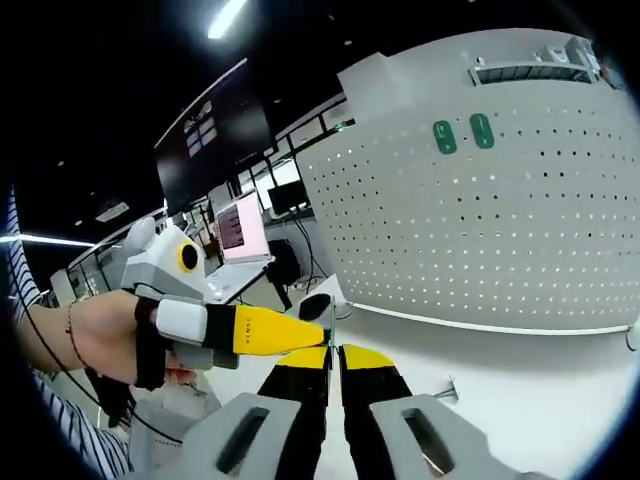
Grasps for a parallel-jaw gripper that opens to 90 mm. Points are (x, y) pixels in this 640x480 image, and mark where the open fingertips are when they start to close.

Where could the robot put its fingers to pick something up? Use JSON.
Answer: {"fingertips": [[445, 391], [464, 383]]}

